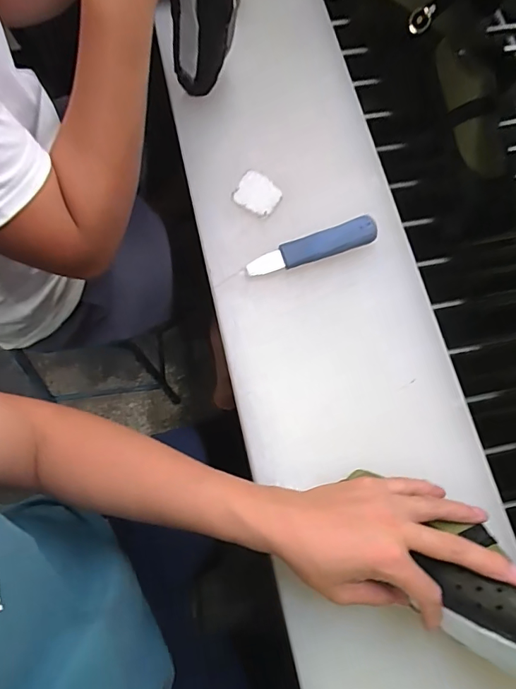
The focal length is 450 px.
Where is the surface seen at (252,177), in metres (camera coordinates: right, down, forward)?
(-0.008, -0.196, 0.578)

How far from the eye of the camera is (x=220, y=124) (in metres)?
0.605

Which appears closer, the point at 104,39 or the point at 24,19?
the point at 104,39

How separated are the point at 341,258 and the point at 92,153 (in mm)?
282

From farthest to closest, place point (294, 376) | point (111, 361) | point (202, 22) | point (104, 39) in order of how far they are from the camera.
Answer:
point (111, 361) → point (202, 22) → point (294, 376) → point (104, 39)

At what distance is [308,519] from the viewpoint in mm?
351

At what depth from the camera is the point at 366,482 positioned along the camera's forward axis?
1.252 ft

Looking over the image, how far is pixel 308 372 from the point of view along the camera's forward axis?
492mm

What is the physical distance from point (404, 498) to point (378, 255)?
0.289 metres

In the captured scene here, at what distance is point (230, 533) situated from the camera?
0.359 metres

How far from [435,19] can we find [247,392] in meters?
0.603

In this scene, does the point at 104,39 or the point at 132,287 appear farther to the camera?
the point at 132,287

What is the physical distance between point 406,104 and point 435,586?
0.699 meters

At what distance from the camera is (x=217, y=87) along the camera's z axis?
625 millimetres

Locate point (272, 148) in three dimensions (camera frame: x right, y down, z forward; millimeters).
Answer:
(16, -234, 591)

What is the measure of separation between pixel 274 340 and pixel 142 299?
0.964ft

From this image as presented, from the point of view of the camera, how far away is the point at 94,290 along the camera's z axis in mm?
642

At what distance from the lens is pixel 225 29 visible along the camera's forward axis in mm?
555

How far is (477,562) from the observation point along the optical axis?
337mm

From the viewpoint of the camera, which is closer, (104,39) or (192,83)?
(104,39)

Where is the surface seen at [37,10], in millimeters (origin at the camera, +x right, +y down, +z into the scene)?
(-274, -404, 605)

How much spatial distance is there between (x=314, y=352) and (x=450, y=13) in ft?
1.763

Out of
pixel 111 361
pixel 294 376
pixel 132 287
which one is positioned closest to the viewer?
pixel 294 376
